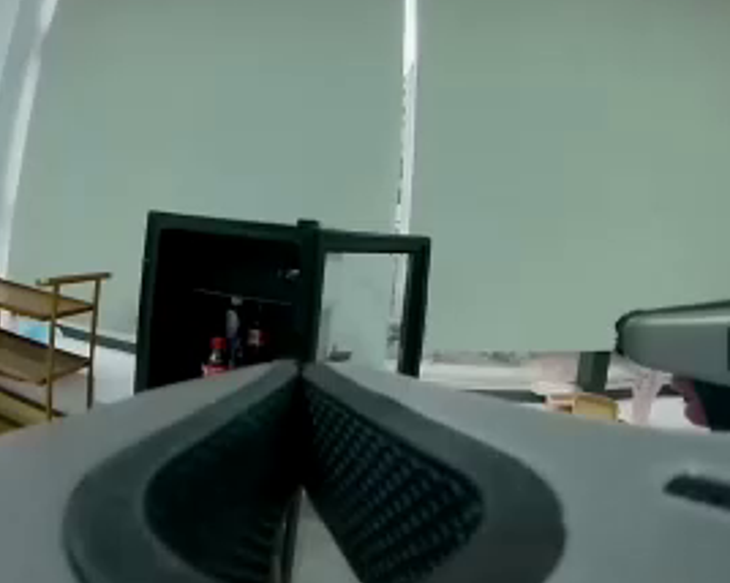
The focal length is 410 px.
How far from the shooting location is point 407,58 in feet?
4.721

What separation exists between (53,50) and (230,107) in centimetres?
104.3

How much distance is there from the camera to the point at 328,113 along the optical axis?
58.10 inches

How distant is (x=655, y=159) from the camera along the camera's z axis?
1.503 metres

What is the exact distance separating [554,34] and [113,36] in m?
1.974

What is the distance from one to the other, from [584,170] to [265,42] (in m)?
1.392

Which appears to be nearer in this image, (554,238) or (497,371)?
(554,238)

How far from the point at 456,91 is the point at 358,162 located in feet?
1.570

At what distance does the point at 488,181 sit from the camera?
151.2 centimetres

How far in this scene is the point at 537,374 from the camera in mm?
1773

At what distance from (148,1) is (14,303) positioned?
4.683ft

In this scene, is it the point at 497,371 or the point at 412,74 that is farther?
the point at 497,371

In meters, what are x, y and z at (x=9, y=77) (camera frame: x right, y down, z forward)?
(-1.622, -0.884, 1.269)

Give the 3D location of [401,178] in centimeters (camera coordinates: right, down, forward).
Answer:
(14.6, -42.0, 152.2)

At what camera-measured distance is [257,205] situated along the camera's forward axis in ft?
5.049

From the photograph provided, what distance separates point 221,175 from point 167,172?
0.802 feet

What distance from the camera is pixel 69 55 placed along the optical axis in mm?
1403

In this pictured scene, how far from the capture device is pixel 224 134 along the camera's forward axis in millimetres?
1486

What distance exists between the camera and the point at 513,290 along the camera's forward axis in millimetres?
1578

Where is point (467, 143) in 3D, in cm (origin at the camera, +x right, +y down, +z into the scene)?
(40.2, -54.6, 148.9)
